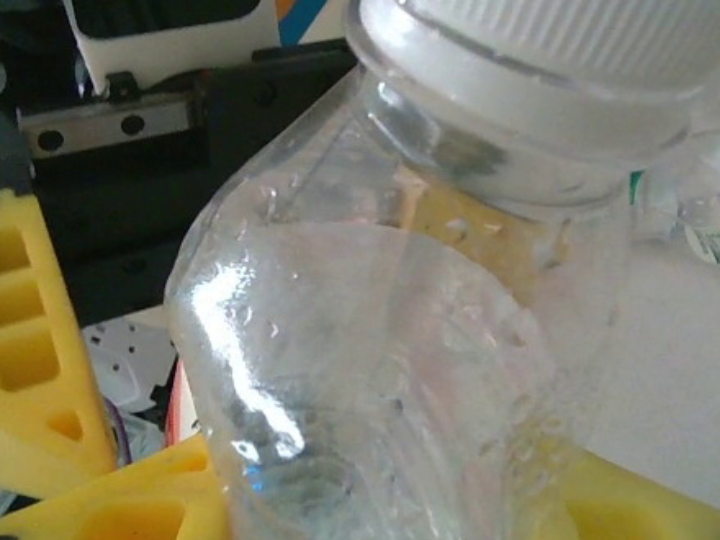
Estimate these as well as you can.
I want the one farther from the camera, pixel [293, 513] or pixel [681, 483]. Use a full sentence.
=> In terms of distance to the camera, between pixel [293, 513] and pixel [681, 483] the larger belongs to pixel [681, 483].
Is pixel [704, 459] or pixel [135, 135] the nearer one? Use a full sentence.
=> Of pixel [704, 459] and pixel [135, 135], the lower depth value goes to pixel [135, 135].
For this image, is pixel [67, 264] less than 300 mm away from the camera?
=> yep
